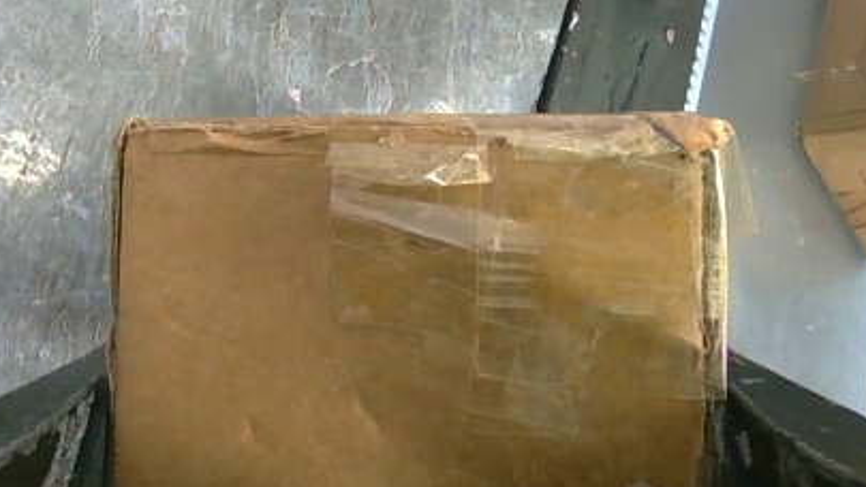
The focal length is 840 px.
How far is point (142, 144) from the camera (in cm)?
9.8
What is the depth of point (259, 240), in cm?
9.5
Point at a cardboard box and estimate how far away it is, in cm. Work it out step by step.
Location: (418, 372)
Opposite edges: (116, 415), (710, 415)
Span in the image = 710 - 116 = 594 px
Actual span ≈ 6.8 cm
Distance = focal length × actual span / span in the image = 840 × 6.8 / 594 = 9.6 cm
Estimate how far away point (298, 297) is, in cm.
9.4
